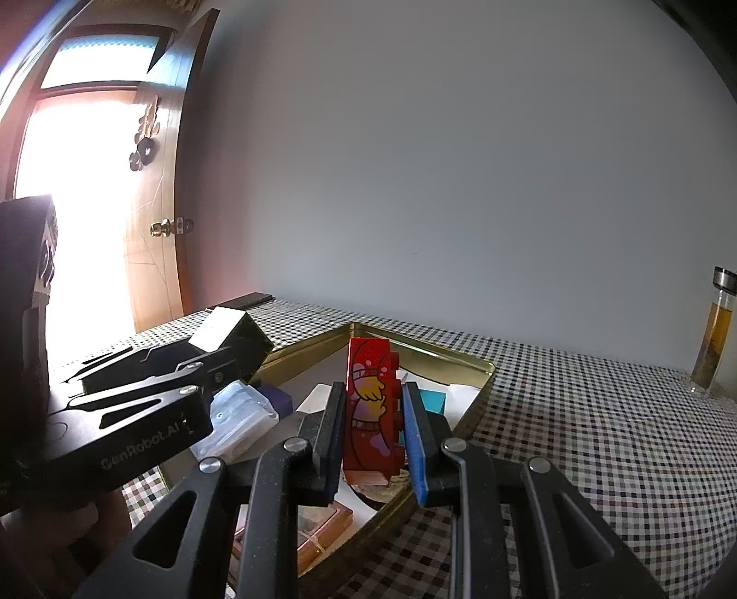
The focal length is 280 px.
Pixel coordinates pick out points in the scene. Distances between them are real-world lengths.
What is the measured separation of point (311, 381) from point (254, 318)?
291mm

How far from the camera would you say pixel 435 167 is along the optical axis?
45.0 cm

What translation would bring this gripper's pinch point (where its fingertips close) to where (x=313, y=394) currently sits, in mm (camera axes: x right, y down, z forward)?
(-58, 38, 133)

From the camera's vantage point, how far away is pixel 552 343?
1.395 feet

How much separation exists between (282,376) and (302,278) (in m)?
0.40

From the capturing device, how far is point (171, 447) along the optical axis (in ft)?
0.23

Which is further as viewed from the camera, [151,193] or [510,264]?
[151,193]

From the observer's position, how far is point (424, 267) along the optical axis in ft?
1.69

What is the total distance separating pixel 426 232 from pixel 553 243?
23.1 centimetres

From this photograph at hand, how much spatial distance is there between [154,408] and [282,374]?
9.22 inches

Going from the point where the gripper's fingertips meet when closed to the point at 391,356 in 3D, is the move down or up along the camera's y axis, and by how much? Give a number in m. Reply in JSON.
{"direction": "up", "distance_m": 0.018}

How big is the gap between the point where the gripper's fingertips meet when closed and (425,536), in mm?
116

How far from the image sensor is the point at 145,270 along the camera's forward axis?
2.905 ft

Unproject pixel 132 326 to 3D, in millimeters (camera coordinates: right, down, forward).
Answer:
(-1329, 53, 1154)

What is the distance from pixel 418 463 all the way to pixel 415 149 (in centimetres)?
52.5

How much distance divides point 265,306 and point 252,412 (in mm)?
452

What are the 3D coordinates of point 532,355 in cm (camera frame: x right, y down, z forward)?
(25.9, 6.2, 40.2)

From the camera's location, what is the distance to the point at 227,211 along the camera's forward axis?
2.449 ft

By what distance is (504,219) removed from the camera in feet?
1.37

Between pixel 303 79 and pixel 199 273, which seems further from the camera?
pixel 199 273

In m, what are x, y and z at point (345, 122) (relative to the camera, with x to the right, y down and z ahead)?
(-0.057, -0.416, 0.501)

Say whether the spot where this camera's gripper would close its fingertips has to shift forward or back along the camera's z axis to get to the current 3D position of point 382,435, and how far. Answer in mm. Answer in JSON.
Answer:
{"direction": "back", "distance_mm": 23}

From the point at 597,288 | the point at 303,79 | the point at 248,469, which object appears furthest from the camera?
the point at 303,79

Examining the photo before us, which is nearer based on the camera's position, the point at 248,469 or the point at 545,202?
the point at 248,469

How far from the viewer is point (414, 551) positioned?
0.13 m

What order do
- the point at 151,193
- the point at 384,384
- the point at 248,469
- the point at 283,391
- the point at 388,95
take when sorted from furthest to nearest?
the point at 151,193 → the point at 388,95 → the point at 283,391 → the point at 384,384 → the point at 248,469

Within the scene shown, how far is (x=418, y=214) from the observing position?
49.1 cm
